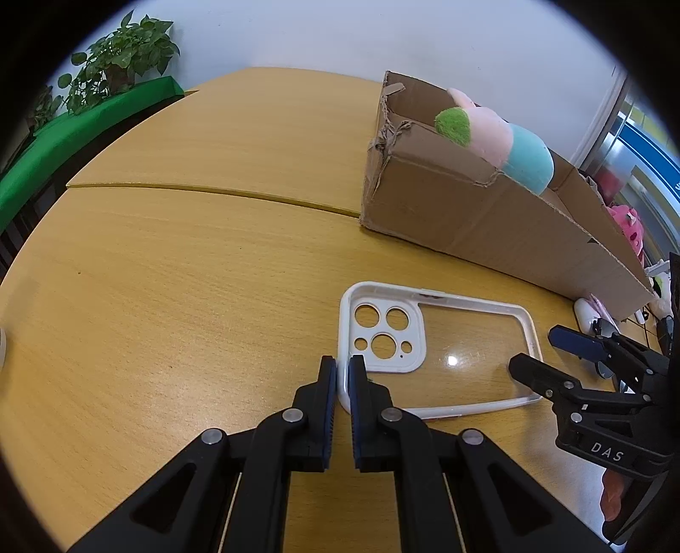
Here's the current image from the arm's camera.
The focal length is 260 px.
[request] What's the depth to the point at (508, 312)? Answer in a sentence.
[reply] The distance between the camera and the point at (508, 312) comes out to 17.4 cm.
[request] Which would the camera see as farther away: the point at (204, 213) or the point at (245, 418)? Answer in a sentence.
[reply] Of the two, the point at (204, 213) and the point at (245, 418), the farther is the point at (204, 213).
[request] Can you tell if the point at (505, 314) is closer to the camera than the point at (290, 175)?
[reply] Yes
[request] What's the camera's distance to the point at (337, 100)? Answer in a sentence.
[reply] The distance from the camera to the point at (337, 100) is 39.2 cm.
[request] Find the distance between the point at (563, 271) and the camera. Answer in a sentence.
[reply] The z-distance from the camera to the point at (563, 271) is 16.8 cm.
